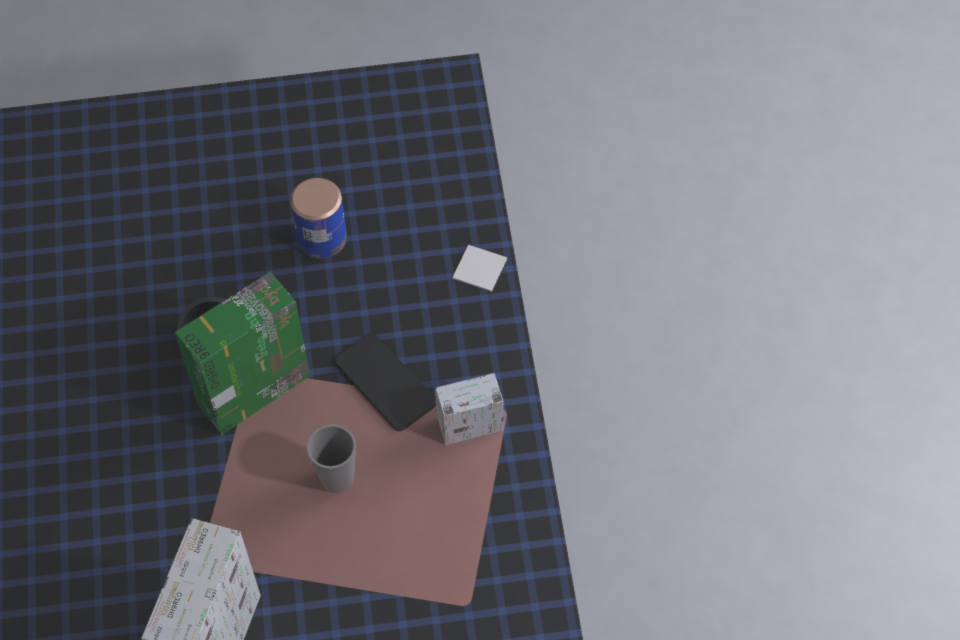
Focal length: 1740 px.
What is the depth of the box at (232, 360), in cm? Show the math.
True size ≈ 17.8 cm
Endpoints: (192, 387), (298, 317)
Apparent size = √((298 − 192)² + (387 − 317)²) = 127 px
Depth = focal length × true size ÷ apparent size = 1740 × 17.8 ÷ 127 = 243.9 cm
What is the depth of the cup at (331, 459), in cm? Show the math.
True size ≈ 9.6 cm
Endpoints: (331, 425), (331, 492)
Apparent size = 492 − 425 = 67 px
Depth = focal length × true size ÷ apparent size = 1740 × 9.6 ÷ 67 = 249.3 cm
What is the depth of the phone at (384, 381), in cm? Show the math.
True size ≈ 7.1 cm
Endpoints: (367, 398), (403, 365)
Apparent size = √((403 − 367)² + (398 − 365)²) = 49 px
Depth = focal length × true size ÷ apparent size = 1740 × 7.1 ÷ 49 = 252.1 cm
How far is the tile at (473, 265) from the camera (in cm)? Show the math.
True size ≈ 6.1 cm
Endpoints: (460, 261), (499, 274)
Apparent size = √((499 − 460)² + (274 − 261)²) = 41 px
Depth = focal length × true size ÷ apparent size = 1740 × 6.1 ÷ 41 = 258.9 cm
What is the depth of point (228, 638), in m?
2.217
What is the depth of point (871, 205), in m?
3.390
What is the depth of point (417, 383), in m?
2.480
